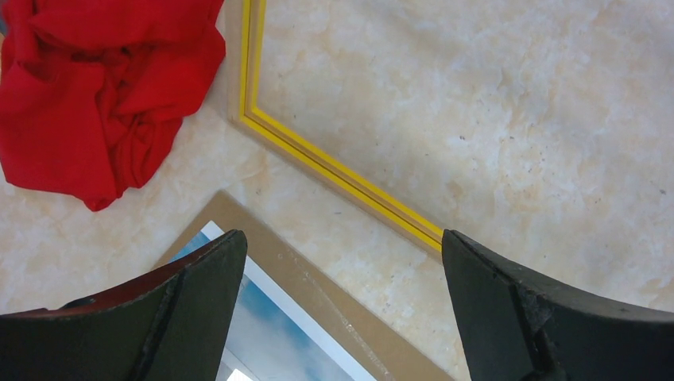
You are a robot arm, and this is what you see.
How far from the camera would you say the point at 495,216 is? No need to be exact.

36 cm

What depth does the camera see the cloth at 95,87 at? No need to be exact.

29 cm

